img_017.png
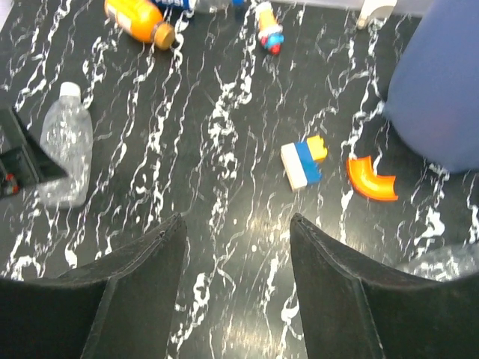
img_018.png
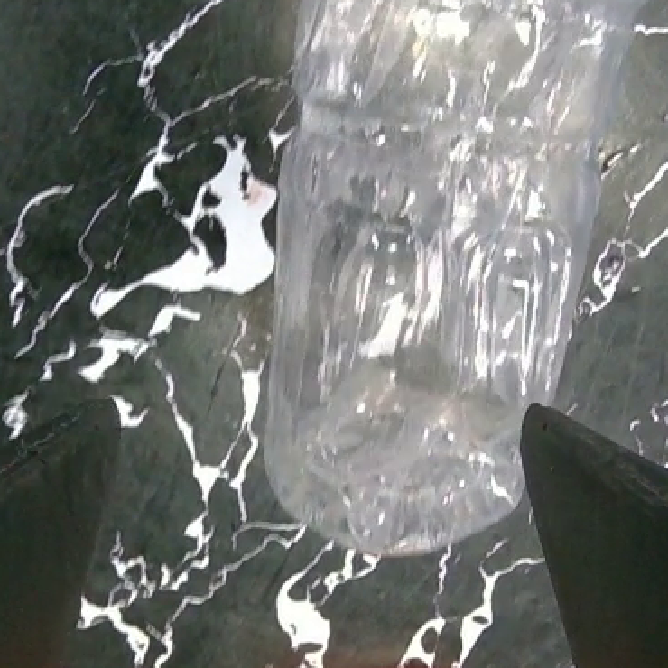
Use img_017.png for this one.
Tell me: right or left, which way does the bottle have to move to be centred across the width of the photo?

right

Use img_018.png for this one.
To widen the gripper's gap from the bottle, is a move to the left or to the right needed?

left

